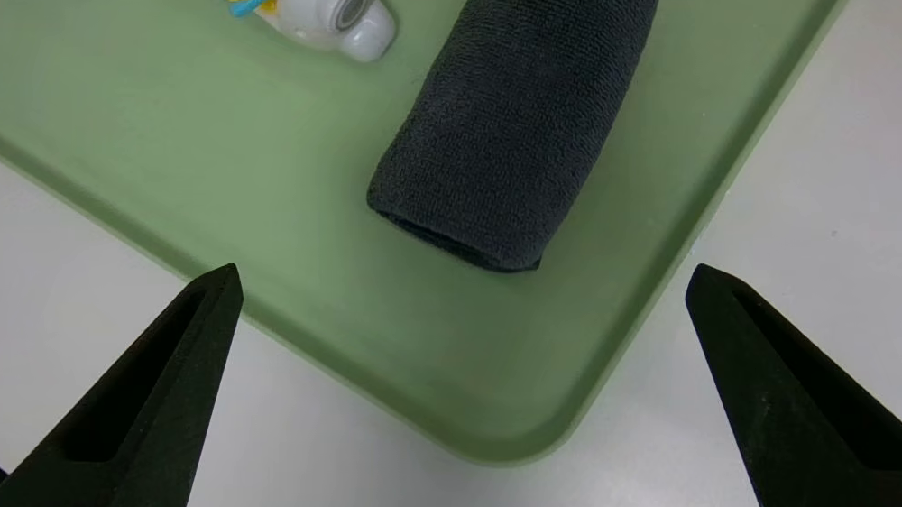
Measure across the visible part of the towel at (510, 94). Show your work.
True size ≈ 6.2 cm
Endpoints: (437, 55), (603, 145)
Apparent size = √((603 − 437)² + (145 − 55)²) = 189 px
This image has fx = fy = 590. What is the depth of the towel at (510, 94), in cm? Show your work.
Distance = focal length × true size ÷ apparent size = 590 × 6.2 ÷ 189 = 19.4 cm
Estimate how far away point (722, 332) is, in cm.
10.3
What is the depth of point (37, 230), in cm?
28.4
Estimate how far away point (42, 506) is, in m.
0.066
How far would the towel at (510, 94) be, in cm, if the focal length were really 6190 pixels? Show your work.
Distance = focal length × true size ÷ apparent size = 6190 × 6.2 ÷ 189 = 203.1 cm
